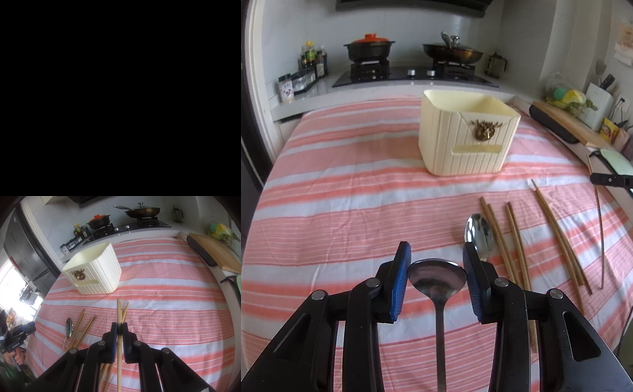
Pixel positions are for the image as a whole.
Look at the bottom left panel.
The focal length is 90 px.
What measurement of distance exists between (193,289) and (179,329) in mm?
132

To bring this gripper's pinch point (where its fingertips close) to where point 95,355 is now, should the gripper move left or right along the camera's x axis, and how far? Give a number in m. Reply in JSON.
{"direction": "left", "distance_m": 0.019}

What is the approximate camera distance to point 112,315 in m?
0.25

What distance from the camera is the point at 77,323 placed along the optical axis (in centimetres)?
26.1

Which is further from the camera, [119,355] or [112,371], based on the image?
[112,371]

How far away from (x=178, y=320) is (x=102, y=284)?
0.22 m

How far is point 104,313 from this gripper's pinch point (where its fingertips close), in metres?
0.14

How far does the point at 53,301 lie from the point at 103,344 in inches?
17.97

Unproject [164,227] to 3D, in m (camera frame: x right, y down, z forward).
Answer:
(0.325, -0.528, 0.451)

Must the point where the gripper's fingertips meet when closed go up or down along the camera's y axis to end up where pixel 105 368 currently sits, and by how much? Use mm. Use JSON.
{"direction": "down", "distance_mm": 118}

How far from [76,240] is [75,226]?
306 mm

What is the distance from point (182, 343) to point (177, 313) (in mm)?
73

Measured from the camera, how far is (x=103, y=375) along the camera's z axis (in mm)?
158

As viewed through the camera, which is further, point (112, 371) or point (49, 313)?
point (49, 313)

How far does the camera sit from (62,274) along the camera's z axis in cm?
55.8

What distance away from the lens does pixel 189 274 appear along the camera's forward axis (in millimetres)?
235

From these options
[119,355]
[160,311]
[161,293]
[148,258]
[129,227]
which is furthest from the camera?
[129,227]

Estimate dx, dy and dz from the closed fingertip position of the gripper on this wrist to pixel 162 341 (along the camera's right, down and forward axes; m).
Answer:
(0.092, 0.051, 0.038)

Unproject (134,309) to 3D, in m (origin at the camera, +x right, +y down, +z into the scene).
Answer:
(0.040, 0.023, 0.236)

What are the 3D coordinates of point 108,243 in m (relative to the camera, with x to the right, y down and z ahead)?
(-0.035, -0.186, 0.264)

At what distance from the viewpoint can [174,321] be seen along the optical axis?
18.2 centimetres

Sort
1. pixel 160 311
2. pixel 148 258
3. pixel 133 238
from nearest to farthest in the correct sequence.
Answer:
pixel 160 311, pixel 148 258, pixel 133 238

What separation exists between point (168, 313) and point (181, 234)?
21.46 inches

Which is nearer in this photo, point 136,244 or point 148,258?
point 148,258

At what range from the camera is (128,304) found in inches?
9.80

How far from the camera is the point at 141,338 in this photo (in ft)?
0.61

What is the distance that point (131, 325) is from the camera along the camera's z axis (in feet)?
0.70
